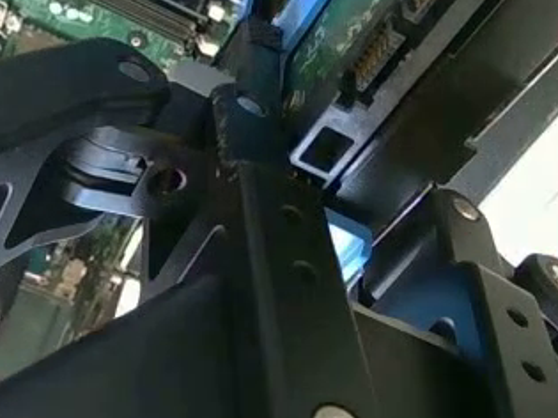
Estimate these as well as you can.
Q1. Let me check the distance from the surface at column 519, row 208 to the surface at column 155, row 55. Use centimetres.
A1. 25.3 cm.

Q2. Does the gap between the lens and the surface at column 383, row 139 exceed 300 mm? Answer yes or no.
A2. No.

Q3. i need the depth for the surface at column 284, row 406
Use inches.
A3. 2.7 in.

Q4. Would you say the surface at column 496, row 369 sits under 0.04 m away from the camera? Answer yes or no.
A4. No.

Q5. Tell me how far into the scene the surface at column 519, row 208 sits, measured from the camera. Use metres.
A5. 0.460 m.

